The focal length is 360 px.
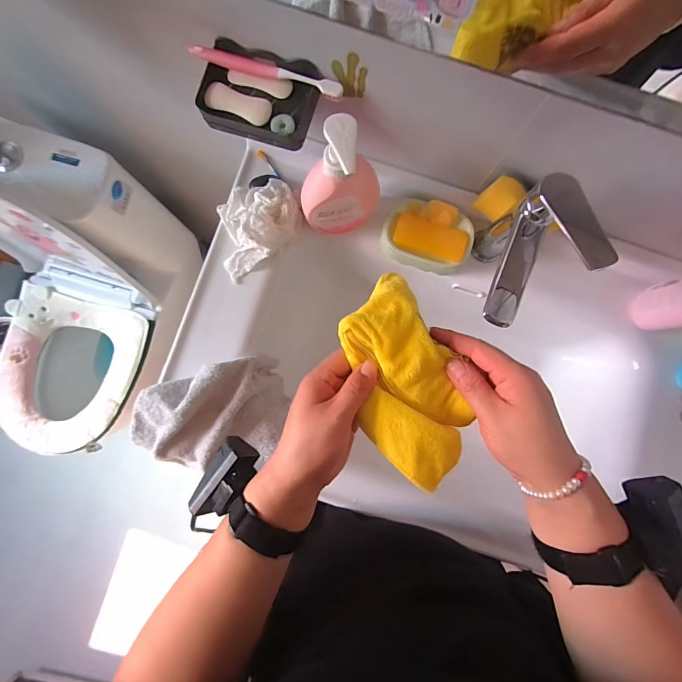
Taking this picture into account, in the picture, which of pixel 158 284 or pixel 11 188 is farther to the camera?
pixel 158 284

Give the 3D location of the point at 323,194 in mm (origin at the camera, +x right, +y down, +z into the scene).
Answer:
(-22, -180, 439)

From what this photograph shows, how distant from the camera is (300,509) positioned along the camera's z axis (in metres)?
0.301

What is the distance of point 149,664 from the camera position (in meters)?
0.275

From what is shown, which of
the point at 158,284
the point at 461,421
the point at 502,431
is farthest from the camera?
the point at 158,284

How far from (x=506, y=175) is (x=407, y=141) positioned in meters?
0.139

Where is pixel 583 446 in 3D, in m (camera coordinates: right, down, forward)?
(0.406, 0.177, 0.595)

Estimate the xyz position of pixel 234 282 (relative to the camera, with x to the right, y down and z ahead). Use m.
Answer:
(-0.165, -0.091, 0.552)

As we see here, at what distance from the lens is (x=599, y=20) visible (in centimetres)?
31.2

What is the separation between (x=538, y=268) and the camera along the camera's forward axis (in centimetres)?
61.0

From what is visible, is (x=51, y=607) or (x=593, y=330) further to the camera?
(x=51, y=607)

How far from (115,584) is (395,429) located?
5.843 ft

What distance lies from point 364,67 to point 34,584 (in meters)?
2.146

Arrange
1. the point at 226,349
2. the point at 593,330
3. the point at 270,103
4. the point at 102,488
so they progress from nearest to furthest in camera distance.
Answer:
the point at 270,103
the point at 226,349
the point at 593,330
the point at 102,488

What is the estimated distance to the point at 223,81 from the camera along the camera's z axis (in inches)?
17.22

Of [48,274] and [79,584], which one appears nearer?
[48,274]

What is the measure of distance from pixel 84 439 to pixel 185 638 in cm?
94.6

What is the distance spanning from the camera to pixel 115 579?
1.467 m

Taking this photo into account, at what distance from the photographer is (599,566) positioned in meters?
0.259

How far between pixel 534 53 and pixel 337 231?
11.64 inches

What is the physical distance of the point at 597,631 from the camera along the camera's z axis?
266mm

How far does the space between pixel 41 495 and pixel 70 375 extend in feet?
2.177

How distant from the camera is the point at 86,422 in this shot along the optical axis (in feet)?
3.361
